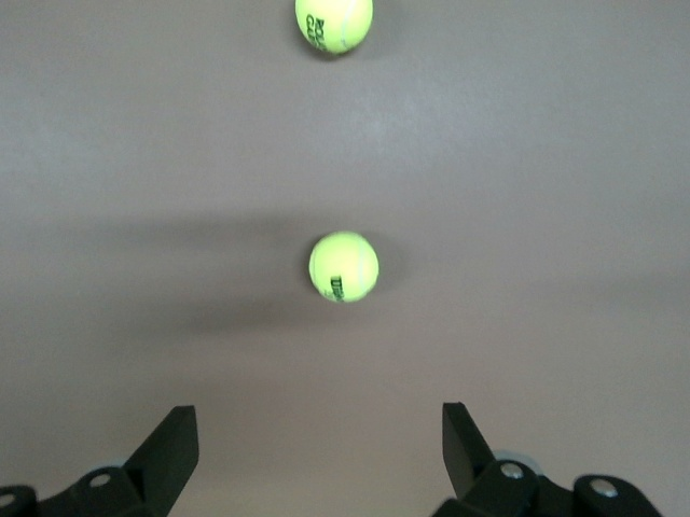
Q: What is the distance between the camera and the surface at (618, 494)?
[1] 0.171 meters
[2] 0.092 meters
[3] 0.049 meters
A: [2]
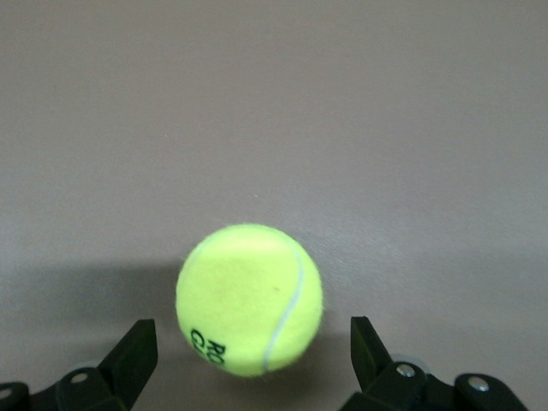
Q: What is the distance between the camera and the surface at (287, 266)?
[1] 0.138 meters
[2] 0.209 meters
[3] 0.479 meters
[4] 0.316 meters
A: [1]
